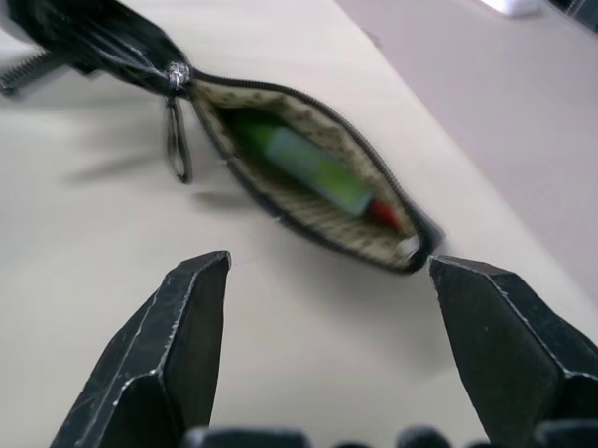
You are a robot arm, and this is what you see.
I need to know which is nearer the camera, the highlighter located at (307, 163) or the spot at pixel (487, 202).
The highlighter located at (307, 163).
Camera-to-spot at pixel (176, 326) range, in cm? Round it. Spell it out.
Six centimetres.
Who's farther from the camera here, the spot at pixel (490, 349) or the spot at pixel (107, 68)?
The spot at pixel (107, 68).
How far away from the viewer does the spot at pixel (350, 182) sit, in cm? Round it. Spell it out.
Twenty-one centimetres.
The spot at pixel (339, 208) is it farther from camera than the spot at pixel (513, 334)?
Yes.
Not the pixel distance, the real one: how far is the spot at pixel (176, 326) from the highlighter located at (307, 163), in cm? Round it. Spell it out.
Sixteen centimetres.
